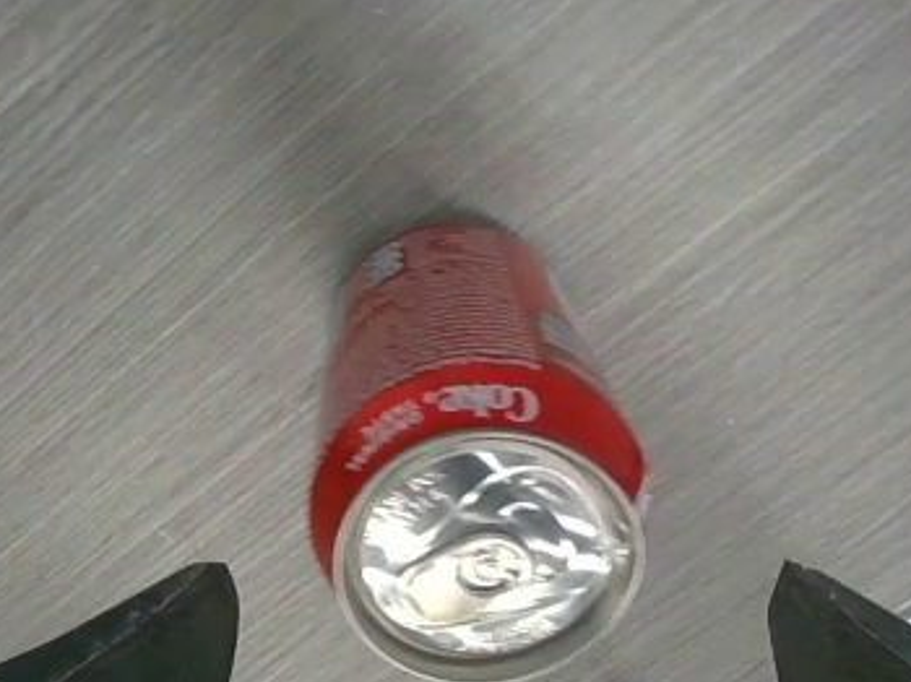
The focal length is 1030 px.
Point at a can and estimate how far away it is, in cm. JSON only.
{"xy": [472, 441], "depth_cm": 17.2}
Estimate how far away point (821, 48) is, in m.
0.254
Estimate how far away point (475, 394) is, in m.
0.176
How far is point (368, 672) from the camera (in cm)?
33.2
